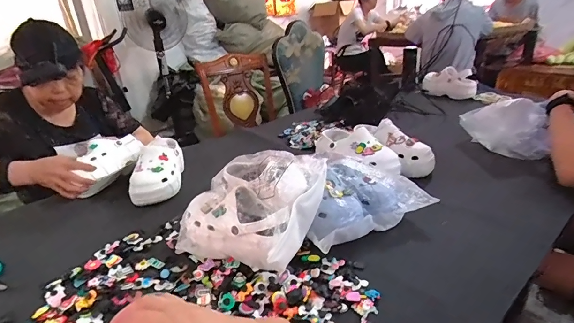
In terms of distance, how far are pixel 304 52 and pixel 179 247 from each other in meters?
1.67

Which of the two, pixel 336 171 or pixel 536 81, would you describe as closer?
pixel 336 171

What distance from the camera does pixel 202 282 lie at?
0.60 meters

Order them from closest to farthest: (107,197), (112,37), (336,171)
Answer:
(336,171) → (107,197) → (112,37)

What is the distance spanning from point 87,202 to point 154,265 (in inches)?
14.85

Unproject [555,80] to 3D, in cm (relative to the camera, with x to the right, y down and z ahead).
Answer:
(177.2, -53.3, 230.0)

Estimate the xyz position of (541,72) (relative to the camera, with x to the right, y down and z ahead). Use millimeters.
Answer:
(1664, -581, 2282)

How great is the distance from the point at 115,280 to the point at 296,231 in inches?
13.06

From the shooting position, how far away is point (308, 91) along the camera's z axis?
2.00m

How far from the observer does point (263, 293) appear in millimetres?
567

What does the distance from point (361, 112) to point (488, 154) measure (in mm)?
499

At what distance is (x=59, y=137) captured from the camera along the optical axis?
3.565 feet

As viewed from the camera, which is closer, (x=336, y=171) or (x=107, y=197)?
(x=336, y=171)

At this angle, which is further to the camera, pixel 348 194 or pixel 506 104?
pixel 506 104

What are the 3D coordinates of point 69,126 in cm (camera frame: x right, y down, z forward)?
(-69.6, -11.2, 111.4)

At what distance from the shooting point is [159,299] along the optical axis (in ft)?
1.13

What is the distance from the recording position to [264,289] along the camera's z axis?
1.886 ft

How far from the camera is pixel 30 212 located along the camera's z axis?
84.2cm

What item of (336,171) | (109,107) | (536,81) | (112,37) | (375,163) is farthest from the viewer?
(112,37)

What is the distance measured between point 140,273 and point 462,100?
137.2 centimetres

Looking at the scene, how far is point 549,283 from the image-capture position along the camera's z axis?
1.02 meters

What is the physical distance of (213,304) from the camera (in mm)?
552

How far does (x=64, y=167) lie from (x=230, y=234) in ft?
1.65
